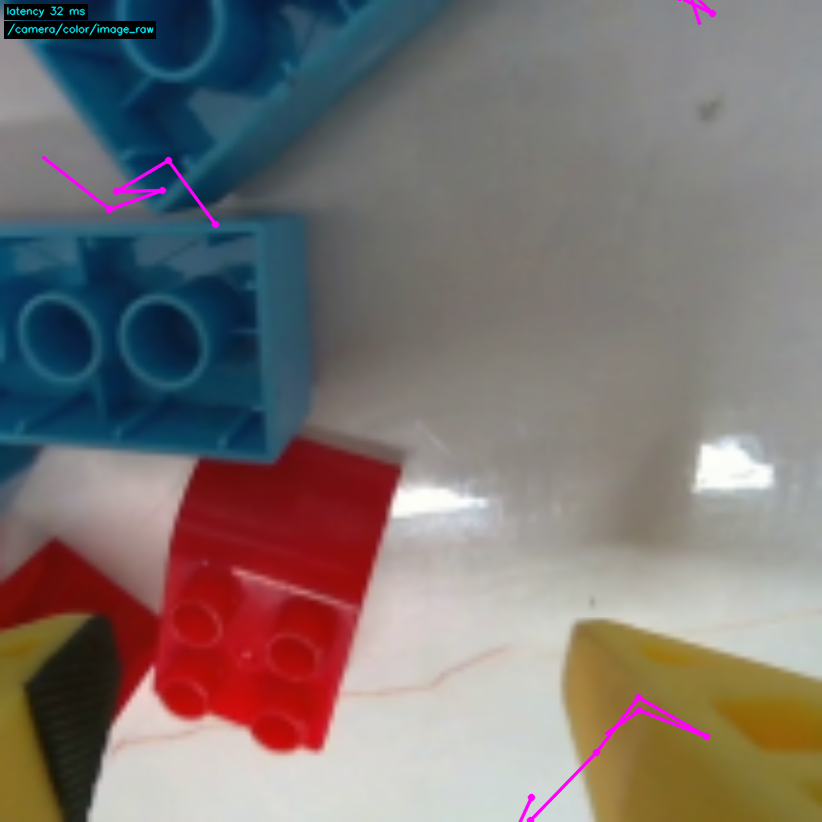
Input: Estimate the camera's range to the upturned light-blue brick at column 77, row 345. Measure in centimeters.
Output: 9.9 cm
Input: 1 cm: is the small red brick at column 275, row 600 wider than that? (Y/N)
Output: Y
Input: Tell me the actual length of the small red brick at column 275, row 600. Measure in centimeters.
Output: 4.9 cm
